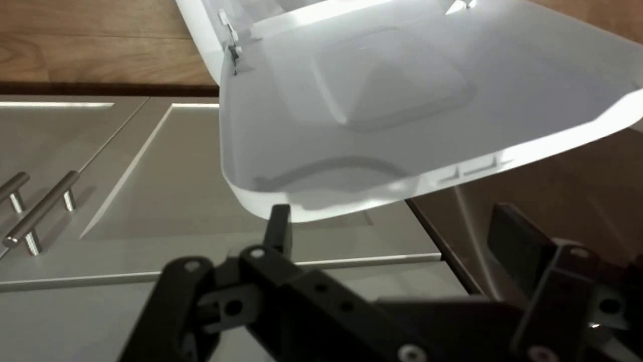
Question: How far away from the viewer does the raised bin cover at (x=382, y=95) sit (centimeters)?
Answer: 28.4 centimeters

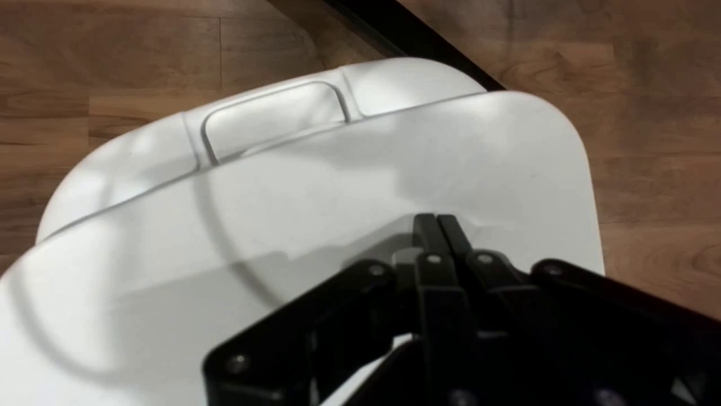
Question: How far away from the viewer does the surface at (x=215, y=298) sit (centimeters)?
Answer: 16.1 centimeters

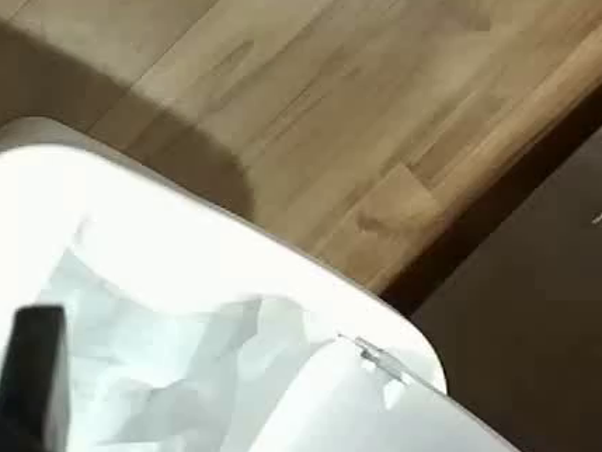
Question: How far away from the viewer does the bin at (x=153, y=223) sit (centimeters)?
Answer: 63.2 centimeters

